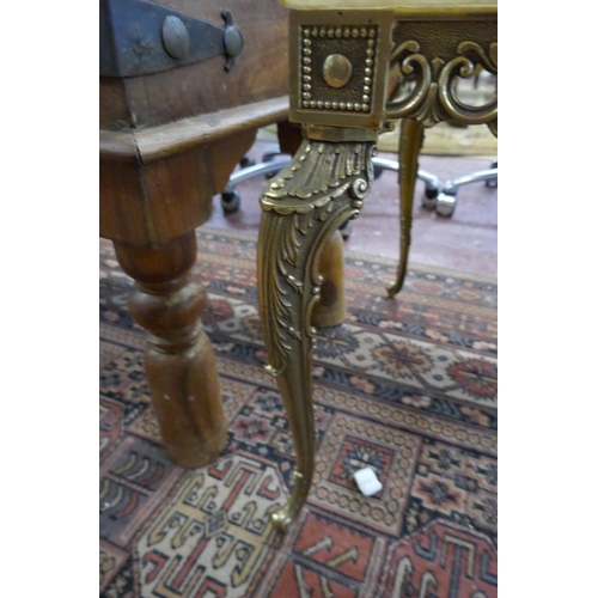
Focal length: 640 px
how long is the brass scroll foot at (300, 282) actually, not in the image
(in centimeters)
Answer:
Around 34.0 centimetres.
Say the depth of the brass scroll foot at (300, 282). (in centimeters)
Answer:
Around 57.6 centimetres.
